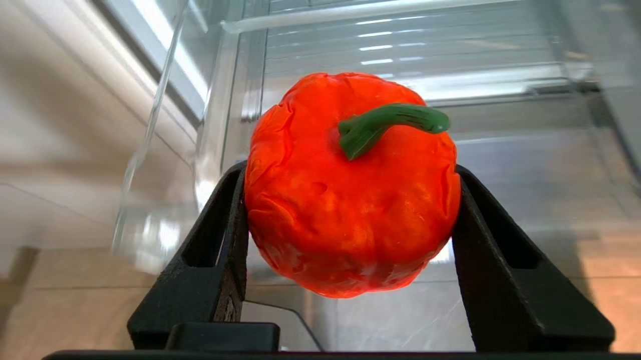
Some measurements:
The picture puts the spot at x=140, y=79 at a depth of 16.8 inches.
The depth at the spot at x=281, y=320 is 34.3 inches.
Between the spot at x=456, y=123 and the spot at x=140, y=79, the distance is 16.6 inches.
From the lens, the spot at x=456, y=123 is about 16.2 inches away.
